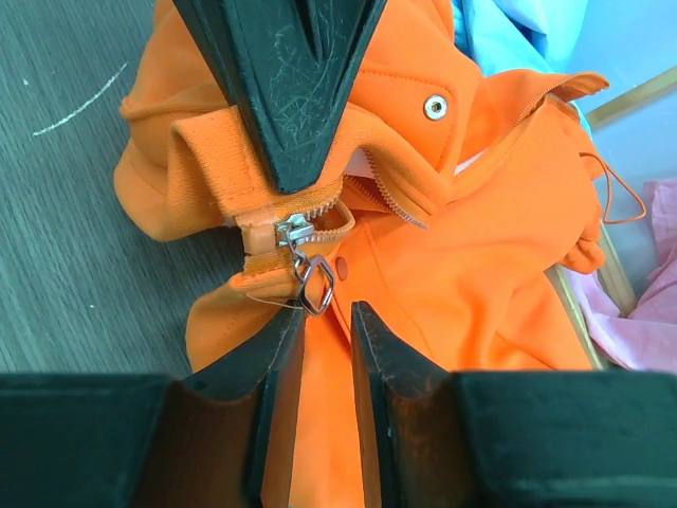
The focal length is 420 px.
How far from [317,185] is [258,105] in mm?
29

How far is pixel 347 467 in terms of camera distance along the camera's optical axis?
226 mm

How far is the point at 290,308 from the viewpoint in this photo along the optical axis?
0.434 feet

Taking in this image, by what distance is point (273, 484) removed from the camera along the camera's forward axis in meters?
0.080

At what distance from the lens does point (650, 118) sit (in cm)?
55.8

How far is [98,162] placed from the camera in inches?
8.95

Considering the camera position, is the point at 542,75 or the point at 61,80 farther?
the point at 542,75

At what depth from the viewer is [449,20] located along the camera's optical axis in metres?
0.398

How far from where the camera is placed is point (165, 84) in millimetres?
164

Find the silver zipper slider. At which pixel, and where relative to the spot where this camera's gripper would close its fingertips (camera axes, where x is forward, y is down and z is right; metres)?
[291,231], offset (-0.021, -0.026, -0.011)

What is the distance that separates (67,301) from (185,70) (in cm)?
12.2

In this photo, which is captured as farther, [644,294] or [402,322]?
[644,294]

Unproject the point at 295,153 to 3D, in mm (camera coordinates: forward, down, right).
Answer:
(112, -28, -10)

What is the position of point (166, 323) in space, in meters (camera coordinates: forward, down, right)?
(0.223, 0.035, -0.089)

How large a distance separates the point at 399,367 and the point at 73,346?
174mm

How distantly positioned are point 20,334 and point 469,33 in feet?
1.715

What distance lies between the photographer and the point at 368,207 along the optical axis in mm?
285

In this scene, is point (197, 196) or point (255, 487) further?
point (197, 196)
